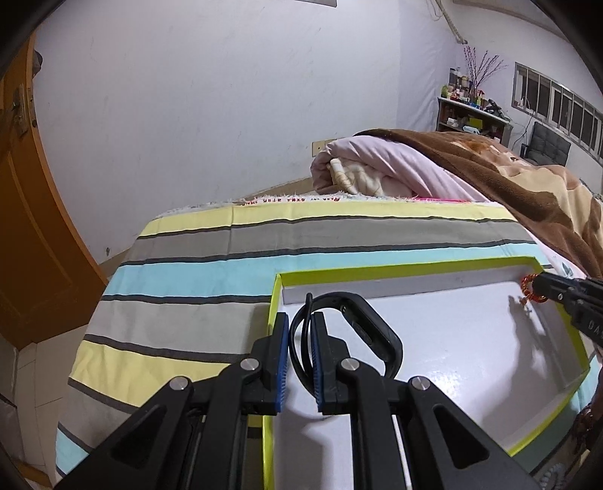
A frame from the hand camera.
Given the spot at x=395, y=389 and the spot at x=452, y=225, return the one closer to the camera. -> spot at x=395, y=389
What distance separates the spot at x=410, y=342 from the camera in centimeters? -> 14
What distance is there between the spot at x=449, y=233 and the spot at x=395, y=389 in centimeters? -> 23
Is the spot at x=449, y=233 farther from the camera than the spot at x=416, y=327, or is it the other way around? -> spot at x=449, y=233
